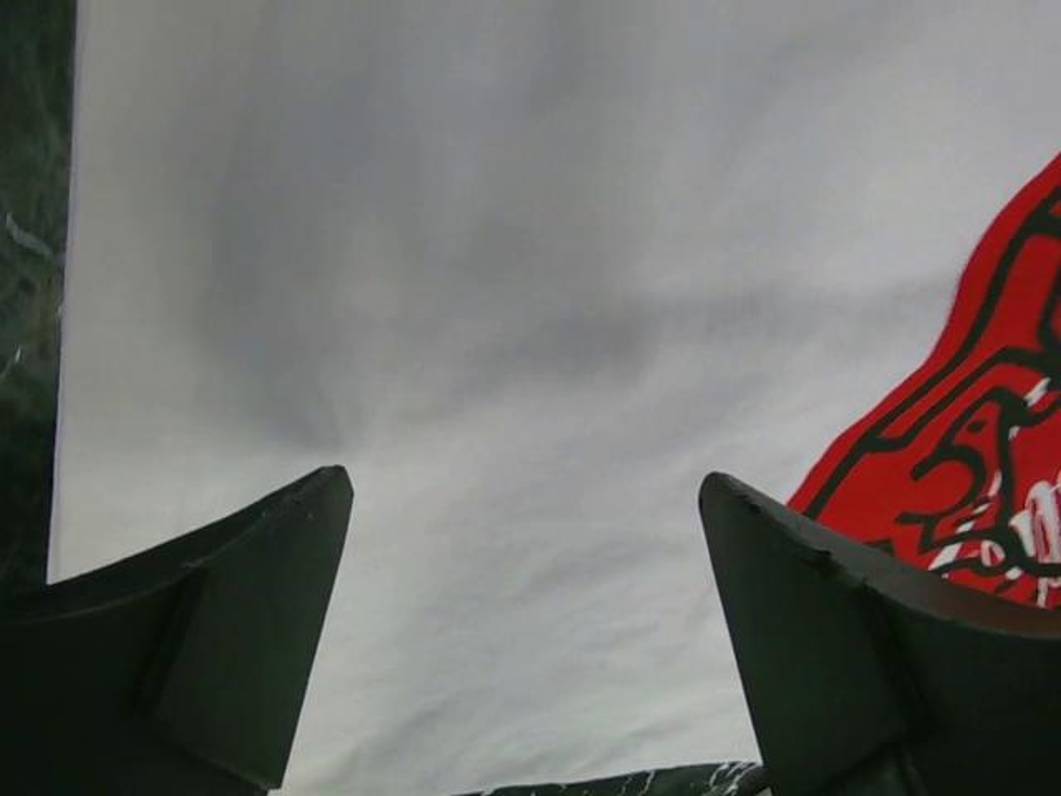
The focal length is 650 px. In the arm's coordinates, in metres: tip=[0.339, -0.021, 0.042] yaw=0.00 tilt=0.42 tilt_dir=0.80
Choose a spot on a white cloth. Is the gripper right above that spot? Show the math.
White cloth: at (542, 261)
Where the gripper would land: (492, 417)
Offset right in the picture ≈ 0.013 m
Offset up in the picture ≈ 0.043 m
Picture right, in the arm's axes = (cos(yaw), sin(yaw)) = (cos(0.00), sin(0.00)) = (1.000, 0.000)
Picture up, in the arm's axes = (-sin(yaw), cos(yaw)) = (0.000, 1.000)
Move = offset right × picture right + offset up × picture up = 0.013 × (1.000, 0.000) + 0.043 × (0.000, 1.000) = (0.013, 0.043) m
New position = tip + move = (0.339, -0.021) + (0.013, 0.043) = (0.352, 0.022) m
Distance to move = √(0.013² + 0.043²) = 0.045 m
Lined up (within 0.02 m)? 0.045 ≥ 0.02, so no
